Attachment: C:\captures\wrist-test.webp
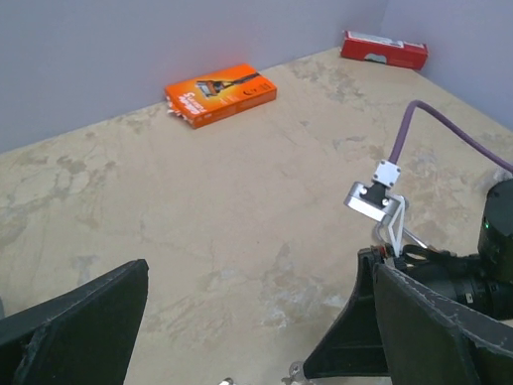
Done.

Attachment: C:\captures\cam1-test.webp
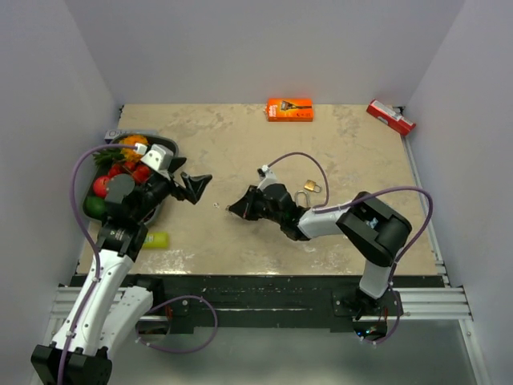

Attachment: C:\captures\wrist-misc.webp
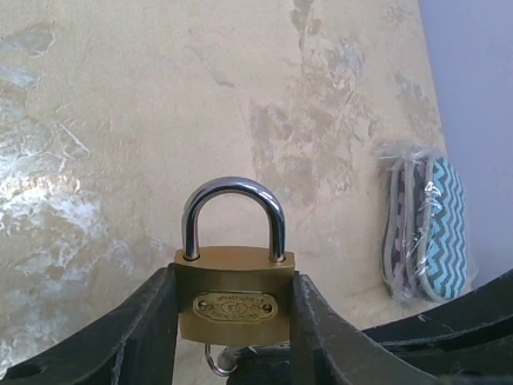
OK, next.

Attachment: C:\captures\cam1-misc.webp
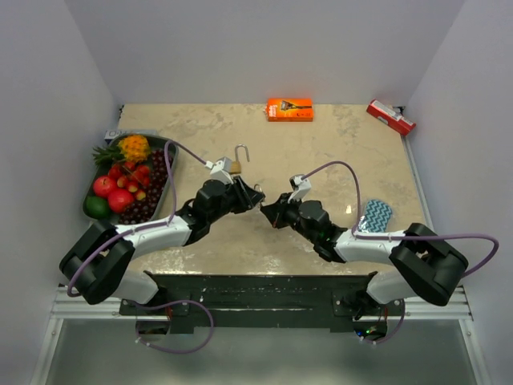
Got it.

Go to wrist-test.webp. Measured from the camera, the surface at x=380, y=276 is 5.3 inches away.
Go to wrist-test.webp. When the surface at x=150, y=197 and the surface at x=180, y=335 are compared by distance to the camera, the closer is the surface at x=180, y=335.
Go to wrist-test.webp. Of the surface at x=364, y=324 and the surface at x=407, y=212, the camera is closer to the surface at x=364, y=324.
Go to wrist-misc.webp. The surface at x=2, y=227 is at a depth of 8.1 inches.
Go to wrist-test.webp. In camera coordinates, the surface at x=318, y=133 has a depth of 26.4 inches.
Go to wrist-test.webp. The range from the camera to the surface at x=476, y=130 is 28.0 inches.
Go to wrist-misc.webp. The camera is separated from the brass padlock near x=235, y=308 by 5.6 inches.
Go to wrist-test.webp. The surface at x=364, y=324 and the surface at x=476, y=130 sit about 22.3 inches from each other.
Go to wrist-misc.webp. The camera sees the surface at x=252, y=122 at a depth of 13.5 inches.
